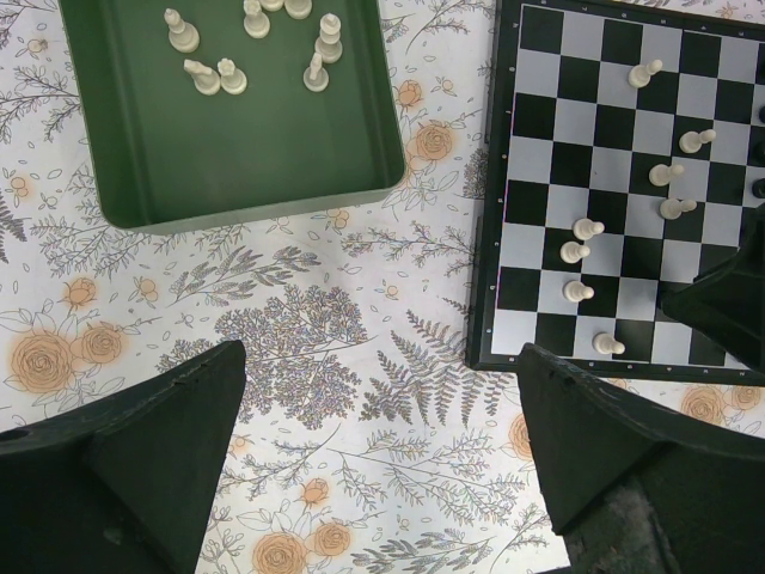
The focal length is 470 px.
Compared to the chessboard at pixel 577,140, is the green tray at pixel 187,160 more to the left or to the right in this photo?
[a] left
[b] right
[a]
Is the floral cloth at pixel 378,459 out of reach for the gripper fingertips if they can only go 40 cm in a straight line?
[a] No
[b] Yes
[a]
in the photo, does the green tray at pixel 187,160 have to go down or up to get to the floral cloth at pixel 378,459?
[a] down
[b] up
[a]
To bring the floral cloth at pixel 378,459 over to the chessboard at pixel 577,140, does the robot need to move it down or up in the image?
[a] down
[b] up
[b]
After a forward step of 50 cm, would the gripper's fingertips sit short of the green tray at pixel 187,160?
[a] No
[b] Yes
[a]
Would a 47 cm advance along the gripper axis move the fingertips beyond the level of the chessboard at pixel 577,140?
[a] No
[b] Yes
[b]
